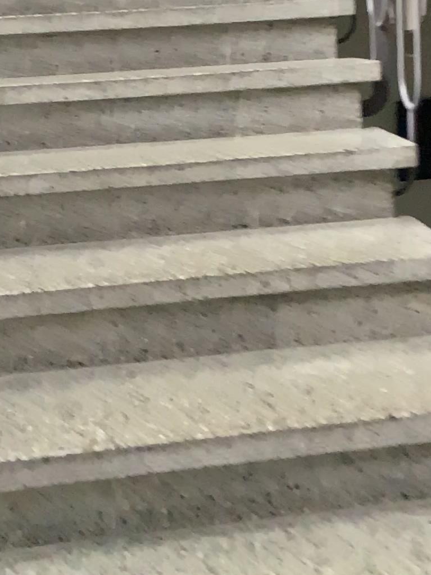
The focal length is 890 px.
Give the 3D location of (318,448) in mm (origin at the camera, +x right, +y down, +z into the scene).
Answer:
(154, 238, 1367)

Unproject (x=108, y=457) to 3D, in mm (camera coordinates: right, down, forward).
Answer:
(-156, 244, 1337)

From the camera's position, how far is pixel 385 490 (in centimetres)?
142

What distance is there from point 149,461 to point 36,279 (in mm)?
430

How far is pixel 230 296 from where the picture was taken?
1.61 m

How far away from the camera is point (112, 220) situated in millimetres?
1852

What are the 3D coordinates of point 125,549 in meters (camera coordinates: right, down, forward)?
(-0.13, 0.38, 1.37)

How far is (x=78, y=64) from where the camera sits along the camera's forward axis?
2.26m

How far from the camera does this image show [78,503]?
1.39 metres

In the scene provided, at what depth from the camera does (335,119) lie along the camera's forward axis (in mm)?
2109

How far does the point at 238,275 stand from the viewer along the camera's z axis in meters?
1.61

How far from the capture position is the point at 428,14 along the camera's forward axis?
1780 millimetres

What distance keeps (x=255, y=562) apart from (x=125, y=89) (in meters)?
1.22

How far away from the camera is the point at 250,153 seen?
1942 mm

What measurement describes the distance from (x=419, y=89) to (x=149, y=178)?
0.60 m

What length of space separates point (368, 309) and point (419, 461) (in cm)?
33
